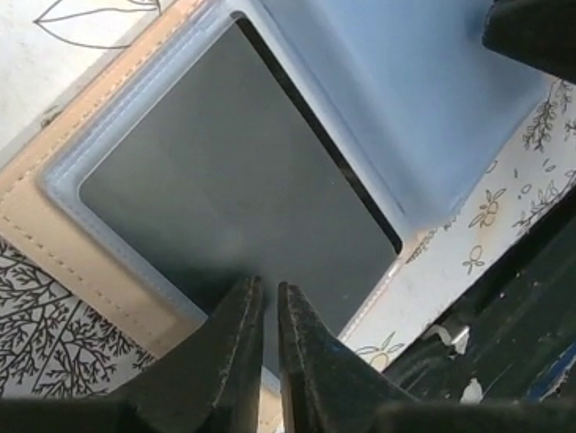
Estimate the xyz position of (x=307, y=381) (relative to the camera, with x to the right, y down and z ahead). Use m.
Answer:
(0.003, 0.023, 0.087)

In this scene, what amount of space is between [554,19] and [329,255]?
8.2 cm

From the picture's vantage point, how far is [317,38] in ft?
0.479

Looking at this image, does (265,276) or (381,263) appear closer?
(265,276)

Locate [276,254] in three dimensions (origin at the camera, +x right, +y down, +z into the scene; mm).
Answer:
(-3, 10, 156)

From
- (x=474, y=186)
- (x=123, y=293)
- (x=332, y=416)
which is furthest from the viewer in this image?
(x=474, y=186)

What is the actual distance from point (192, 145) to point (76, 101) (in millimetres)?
26

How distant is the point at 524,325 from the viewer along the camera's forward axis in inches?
9.89

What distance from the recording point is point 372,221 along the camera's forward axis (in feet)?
0.568

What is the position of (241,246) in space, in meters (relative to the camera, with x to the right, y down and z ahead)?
(-0.011, 0.007, 0.150)

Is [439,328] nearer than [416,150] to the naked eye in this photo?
No

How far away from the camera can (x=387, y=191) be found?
0.175 m

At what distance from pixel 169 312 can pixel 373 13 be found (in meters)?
0.089

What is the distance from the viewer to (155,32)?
0.133m

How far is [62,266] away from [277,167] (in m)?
0.055

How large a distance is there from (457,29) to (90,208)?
0.353 feet

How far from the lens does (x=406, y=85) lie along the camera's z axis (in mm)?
165

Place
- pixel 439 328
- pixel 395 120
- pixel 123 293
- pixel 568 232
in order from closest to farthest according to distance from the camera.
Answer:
1. pixel 123 293
2. pixel 395 120
3. pixel 439 328
4. pixel 568 232

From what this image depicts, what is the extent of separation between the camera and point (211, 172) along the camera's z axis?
5.53 inches

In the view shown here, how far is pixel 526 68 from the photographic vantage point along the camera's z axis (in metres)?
0.189

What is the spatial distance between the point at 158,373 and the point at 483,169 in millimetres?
137

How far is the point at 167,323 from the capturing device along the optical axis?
0.503 ft

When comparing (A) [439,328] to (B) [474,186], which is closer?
(B) [474,186]
